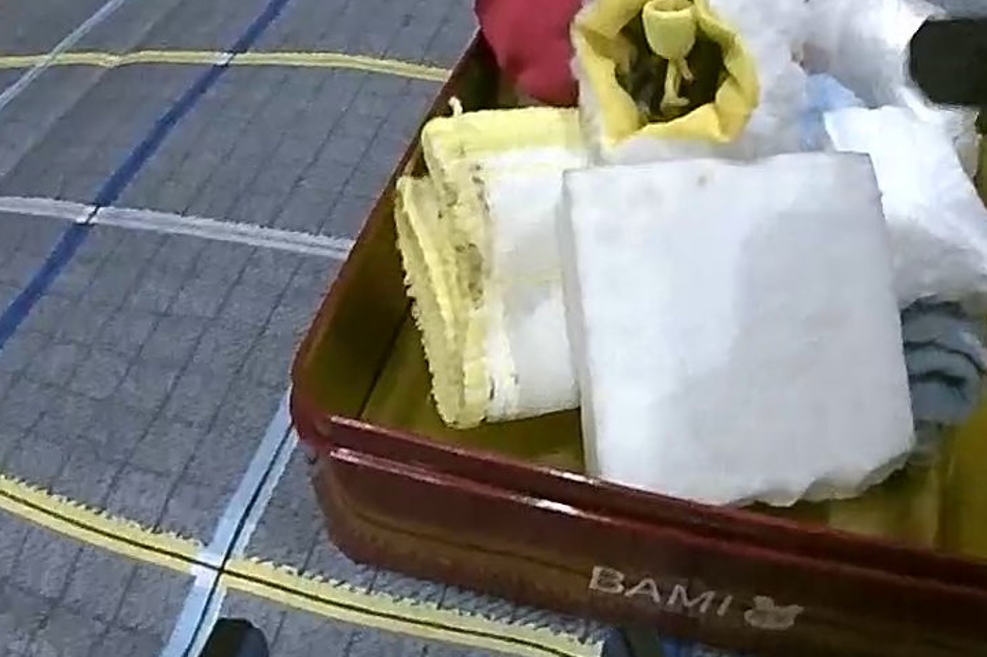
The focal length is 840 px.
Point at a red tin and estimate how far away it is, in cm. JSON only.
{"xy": [722, 564], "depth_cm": 14.5}
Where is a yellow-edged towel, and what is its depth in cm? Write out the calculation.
Pixel: (475, 276)
Edges: (490, 110), (490, 421)
Span in pixels = 421 − 110 = 311 px
Real span ≈ 7.2 cm
Depth = focal length × real span ÷ span in pixels = 840 × 7.2 ÷ 311 = 19.4 cm
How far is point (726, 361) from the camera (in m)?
0.161
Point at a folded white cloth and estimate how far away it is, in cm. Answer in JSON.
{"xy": [736, 317], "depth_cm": 16.1}
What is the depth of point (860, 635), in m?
0.150
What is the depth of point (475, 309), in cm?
18.4
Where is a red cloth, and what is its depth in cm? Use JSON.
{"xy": [530, 15], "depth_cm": 22.5}
